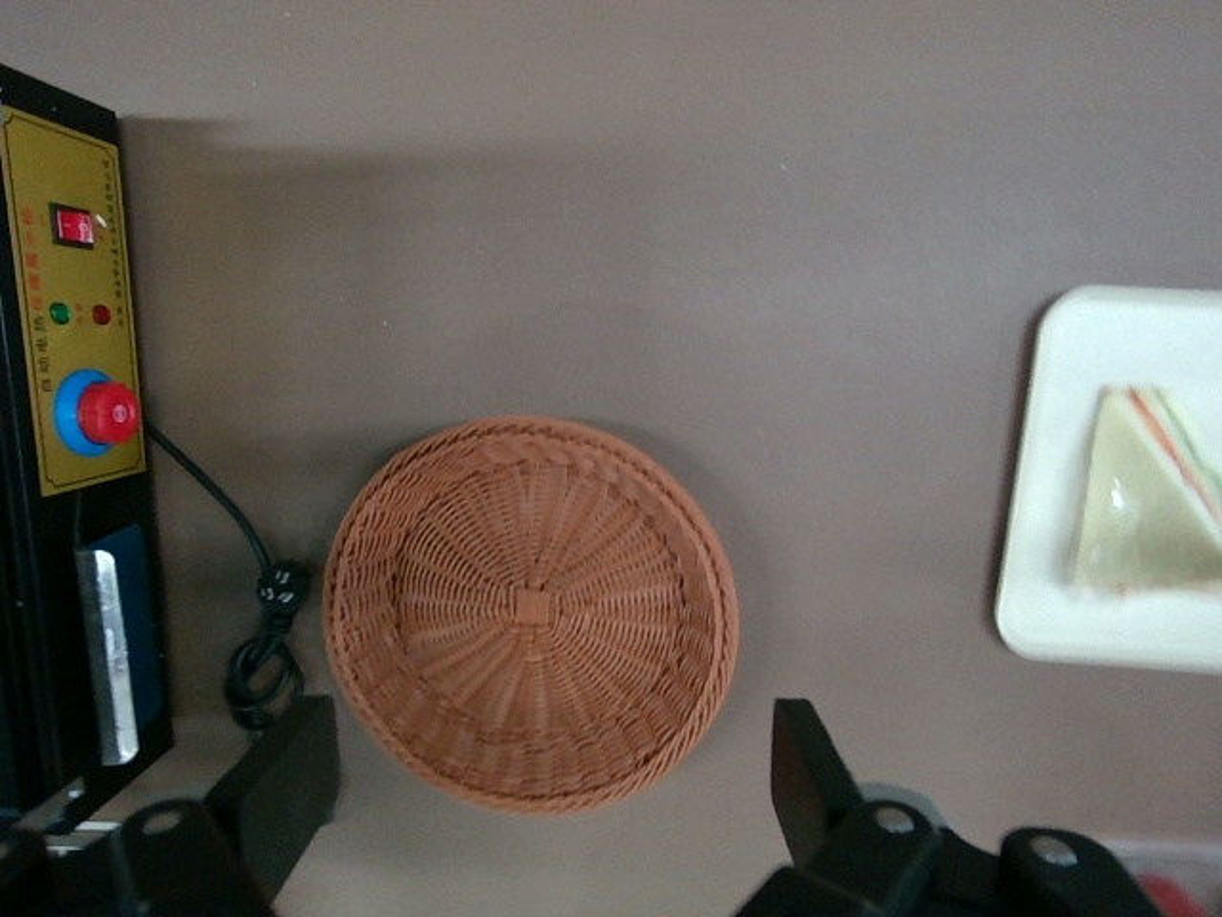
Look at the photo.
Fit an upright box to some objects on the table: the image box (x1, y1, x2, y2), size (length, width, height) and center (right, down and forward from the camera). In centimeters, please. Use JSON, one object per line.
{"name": "brown wicker basket", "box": [325, 416, 739, 812], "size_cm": [28.3, 28.2, 5.7], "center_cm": [-5.9, 11.2, 53.8]}

